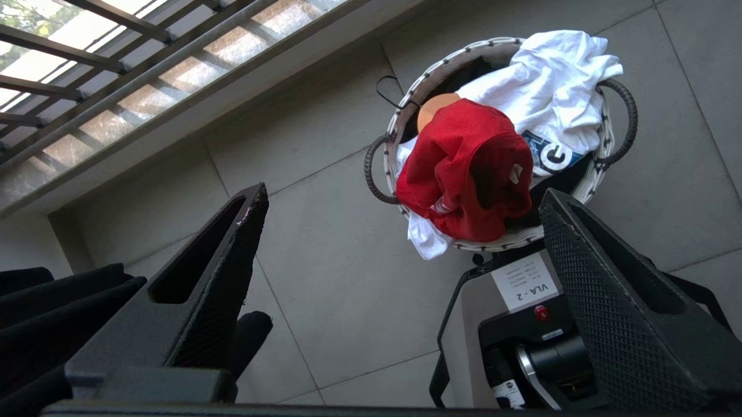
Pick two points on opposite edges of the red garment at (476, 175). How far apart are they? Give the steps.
Physical size ≈ 22.5 cm
Opposite edges: (420, 134), (526, 212)
Size in the image = √((526 - 420)² + (212 - 134)²) = 132 px
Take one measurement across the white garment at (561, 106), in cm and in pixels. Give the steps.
Physical size ≈ 21.1 cm
Opposite edges: (519, 50), (593, 149)
Size in the image = √((593 - 519)² + (149 - 50)²) = 124 px
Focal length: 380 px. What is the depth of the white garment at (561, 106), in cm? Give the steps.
Depth = focal length · physical size / size in the image = 380 · 21.1 / 124 = 64.7 cm
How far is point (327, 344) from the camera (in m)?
1.191
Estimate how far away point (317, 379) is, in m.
1.223
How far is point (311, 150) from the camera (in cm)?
108.9
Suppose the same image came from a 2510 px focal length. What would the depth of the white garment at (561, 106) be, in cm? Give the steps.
Depth = focal length · physical size / size in the image = 2510 · 21.1 / 124 = 427.1 cm
